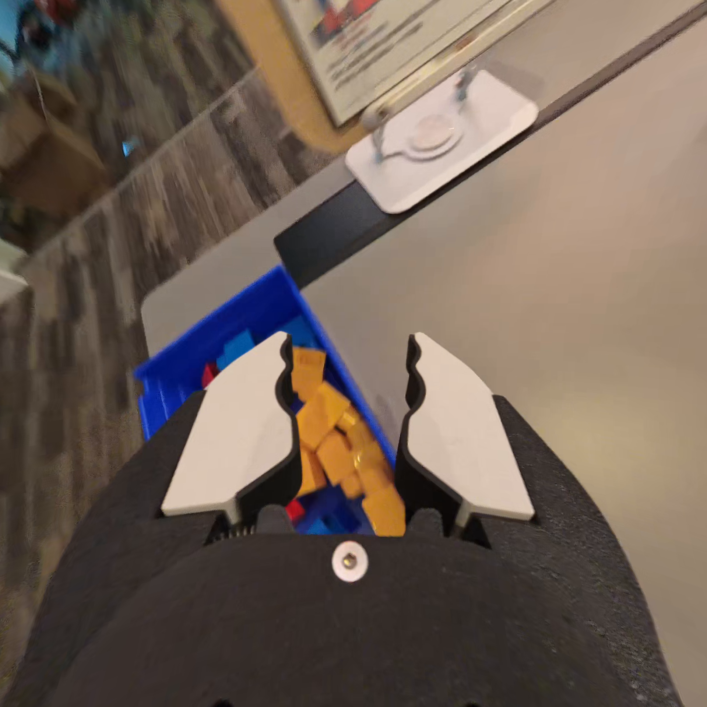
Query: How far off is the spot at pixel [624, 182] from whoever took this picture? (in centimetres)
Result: 31.9 centimetres
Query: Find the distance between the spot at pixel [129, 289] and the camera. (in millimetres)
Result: 1801 millimetres
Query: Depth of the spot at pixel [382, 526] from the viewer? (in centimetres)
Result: 24.2 centimetres
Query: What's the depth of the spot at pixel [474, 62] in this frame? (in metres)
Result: 0.436 metres
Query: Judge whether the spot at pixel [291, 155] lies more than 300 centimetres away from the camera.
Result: no
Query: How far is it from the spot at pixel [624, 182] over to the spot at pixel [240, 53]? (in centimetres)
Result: 300.7 centimetres
